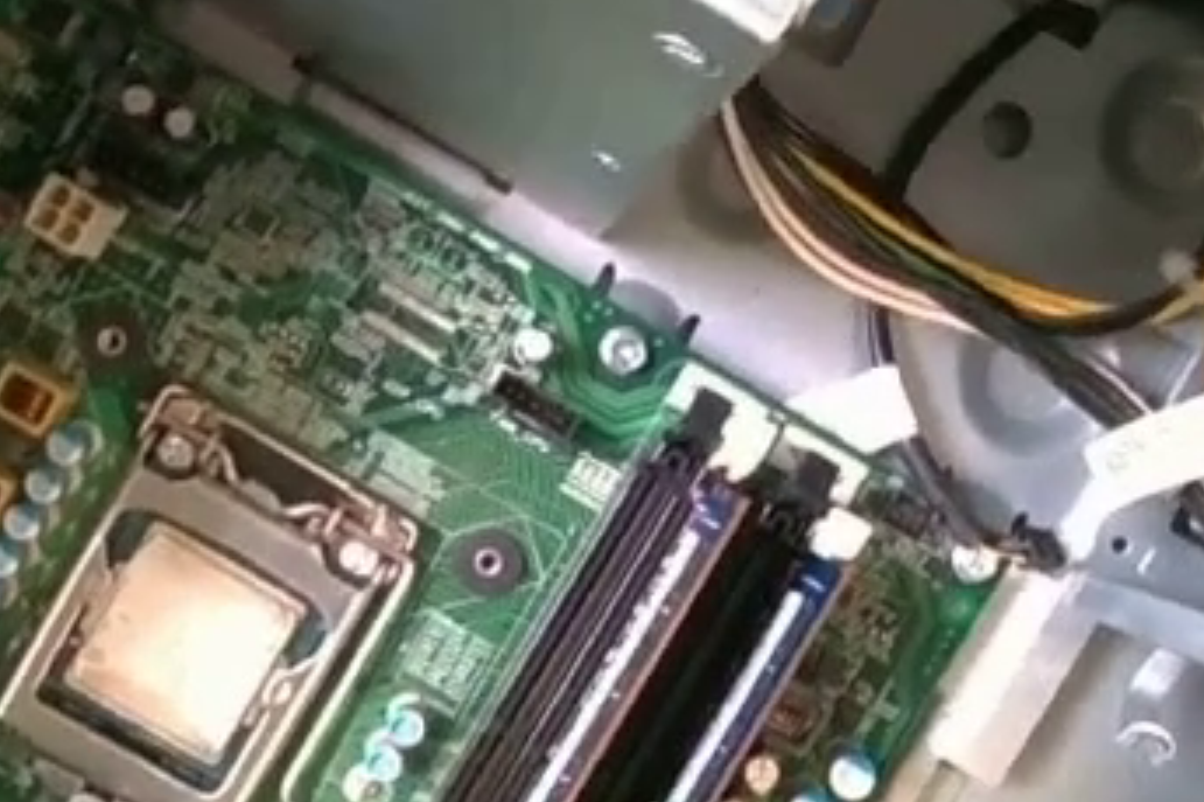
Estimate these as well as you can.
Were the photo reflected across its vertical midline, where would the processor socket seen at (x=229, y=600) end up, left or right?
Right.

Viewed in portrait after a clockwise quarter-turn, does the processor socket lie toward the bottom or top?
Top.

